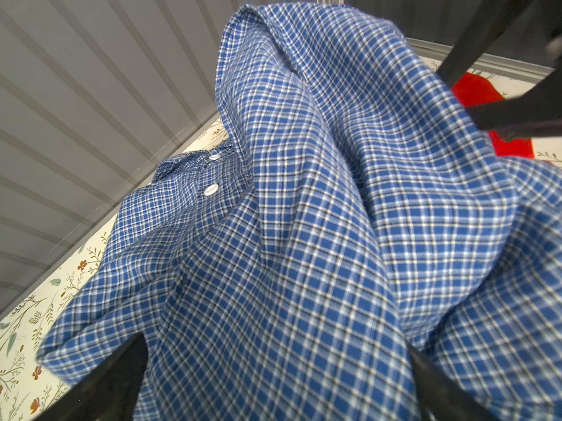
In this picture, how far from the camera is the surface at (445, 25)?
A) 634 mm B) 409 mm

B

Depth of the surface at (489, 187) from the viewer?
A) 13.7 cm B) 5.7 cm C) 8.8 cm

C

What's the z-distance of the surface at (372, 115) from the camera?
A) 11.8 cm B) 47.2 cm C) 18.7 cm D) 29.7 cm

A

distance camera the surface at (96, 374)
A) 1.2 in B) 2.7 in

B

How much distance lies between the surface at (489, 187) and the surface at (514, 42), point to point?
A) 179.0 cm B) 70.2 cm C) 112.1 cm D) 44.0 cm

D

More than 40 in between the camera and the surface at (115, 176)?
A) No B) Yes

A

